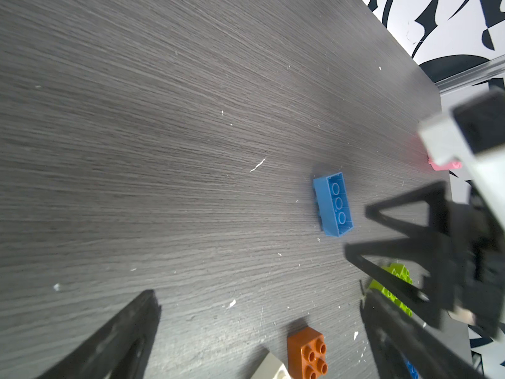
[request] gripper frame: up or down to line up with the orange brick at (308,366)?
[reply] Down.
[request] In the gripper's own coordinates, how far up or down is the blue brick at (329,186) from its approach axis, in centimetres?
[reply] Down: 2.1 centimetres.
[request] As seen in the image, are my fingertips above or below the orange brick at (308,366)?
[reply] Above.
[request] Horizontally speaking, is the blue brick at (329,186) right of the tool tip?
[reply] Yes.
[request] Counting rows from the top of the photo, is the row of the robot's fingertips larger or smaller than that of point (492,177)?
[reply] Larger.
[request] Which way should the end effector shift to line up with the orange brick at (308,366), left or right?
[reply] Right.
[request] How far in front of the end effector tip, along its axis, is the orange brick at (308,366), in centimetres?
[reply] Approximately 3.9 centimetres.
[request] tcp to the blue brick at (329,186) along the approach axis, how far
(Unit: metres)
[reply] Approximately 0.144 metres.
